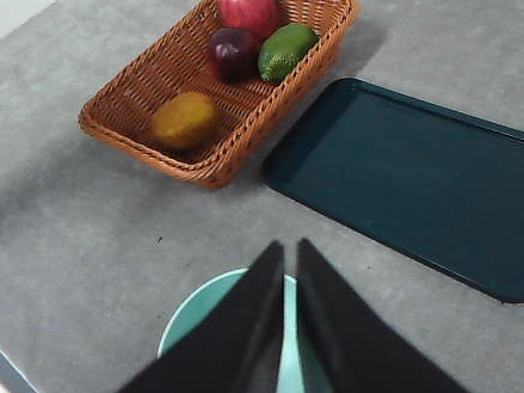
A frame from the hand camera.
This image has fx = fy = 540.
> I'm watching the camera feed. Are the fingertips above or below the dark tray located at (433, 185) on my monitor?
below
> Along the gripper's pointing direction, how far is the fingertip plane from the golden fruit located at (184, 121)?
approx. 0.399m
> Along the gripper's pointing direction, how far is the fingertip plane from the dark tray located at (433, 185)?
approx. 0.330m
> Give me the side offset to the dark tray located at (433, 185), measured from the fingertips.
right 0.132m
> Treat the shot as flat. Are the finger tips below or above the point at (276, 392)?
above
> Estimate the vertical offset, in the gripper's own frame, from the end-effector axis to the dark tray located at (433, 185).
down 0.152m
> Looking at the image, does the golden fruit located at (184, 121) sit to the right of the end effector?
no
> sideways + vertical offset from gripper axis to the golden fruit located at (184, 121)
left 0.103m, then down 0.115m
